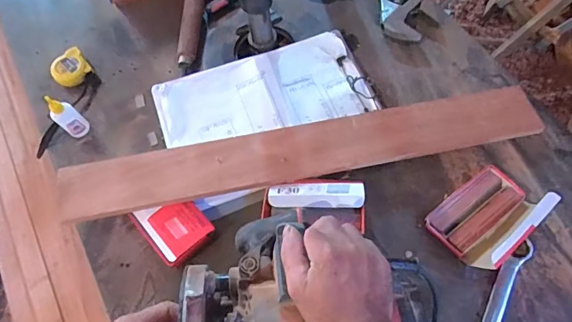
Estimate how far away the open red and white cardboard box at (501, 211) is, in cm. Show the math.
Edge pixels: (551, 191), (478, 268)
Real span: about 13.4 cm
Span in pixels = sqrt((551 - 478)^2 + (268 - 191)^2) = 106 px
Focal length: about 420 px
Depth = focal length * real span / span in pixels = 420 * 13.4 / 106 = 53.1 cm
